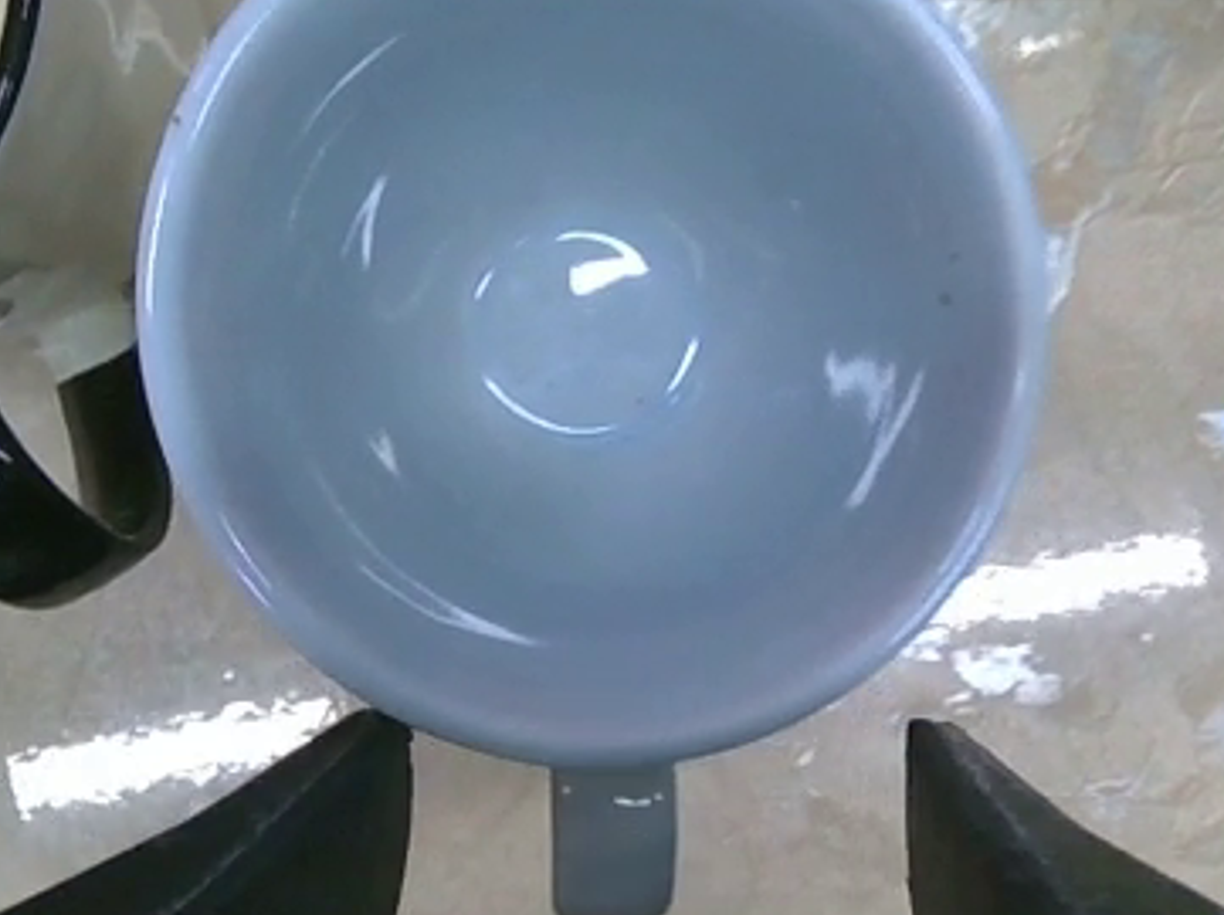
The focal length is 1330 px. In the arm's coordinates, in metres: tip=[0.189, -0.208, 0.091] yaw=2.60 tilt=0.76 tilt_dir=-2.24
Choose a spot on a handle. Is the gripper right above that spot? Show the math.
Handle: pixel (612, 811)
Where the gripper would land: (653, 754)
Gap right in the image ≈ -0.005 m
Gap up in the image ≈ -0.005 m
Image right, in the arm's axes = (cos(yaw), sin(yaw)) = (cos(2.60), sin(2.60)) = (-0.857, 0.516)
Image up, in the arm's axes = (-sin(yaw), cos(yaw)) = (-0.516, -0.857)
Move = gap right * image right + gap up * image up = -0.005 * (-0.857, 0.516) + (-0.005) * (-0.516, -0.857) = (0.007, 0.002) m
New position = tip + move = (0.189, -0.208) + (0.007, 0.002) = (0.196, -0.206) m
Length of the move = sqrt(0.007^2 + 0.002^2) = 0.007 m
Lined up (within 0.02 m)? 0.007 < 0.02, so yes
